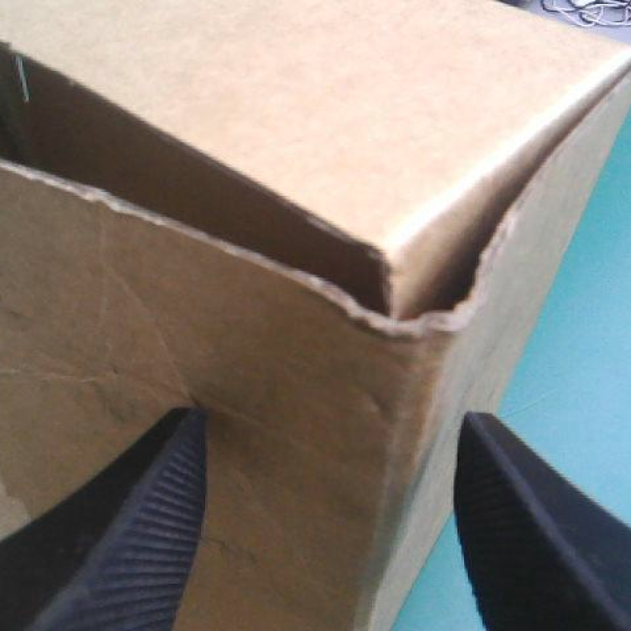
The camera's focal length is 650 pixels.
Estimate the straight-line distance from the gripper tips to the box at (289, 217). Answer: 4.8 centimetres
